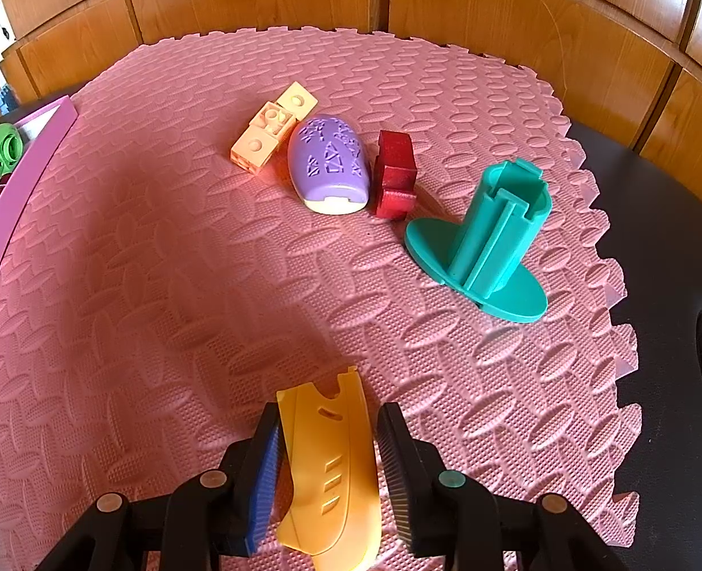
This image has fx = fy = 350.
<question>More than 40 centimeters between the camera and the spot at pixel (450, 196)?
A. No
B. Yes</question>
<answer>A. No</answer>
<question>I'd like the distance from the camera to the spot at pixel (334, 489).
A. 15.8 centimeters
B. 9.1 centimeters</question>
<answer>B. 9.1 centimeters</answer>
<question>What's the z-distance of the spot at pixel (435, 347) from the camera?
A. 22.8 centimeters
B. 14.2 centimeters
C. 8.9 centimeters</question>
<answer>B. 14.2 centimeters</answer>
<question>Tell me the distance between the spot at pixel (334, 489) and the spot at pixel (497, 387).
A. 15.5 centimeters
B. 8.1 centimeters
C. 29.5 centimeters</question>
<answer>B. 8.1 centimeters</answer>
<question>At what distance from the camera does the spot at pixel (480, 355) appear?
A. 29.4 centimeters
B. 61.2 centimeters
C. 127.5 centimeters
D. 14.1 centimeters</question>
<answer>D. 14.1 centimeters</answer>
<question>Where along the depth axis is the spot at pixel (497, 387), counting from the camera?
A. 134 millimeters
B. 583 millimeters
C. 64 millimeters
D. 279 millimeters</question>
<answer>A. 134 millimeters</answer>
